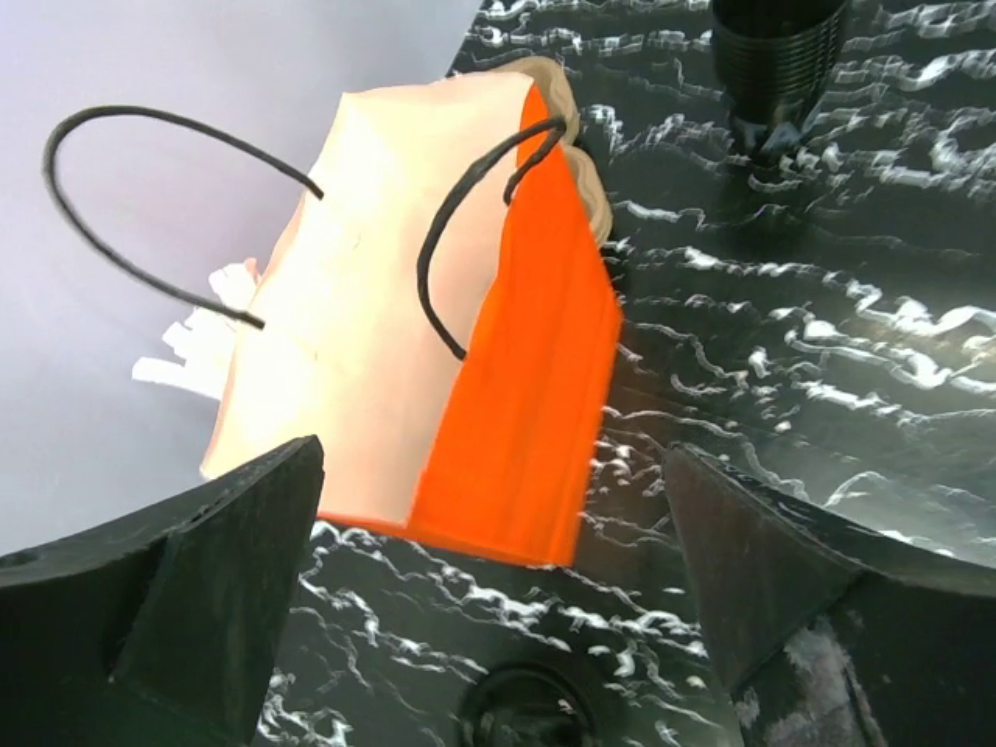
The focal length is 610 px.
Estimate the distance from the fingertips to the small round black disposable cup. Use a full sentence.
Answer:
Measured at the fingertips, my distance to the small round black disposable cup is 38.5 cm.
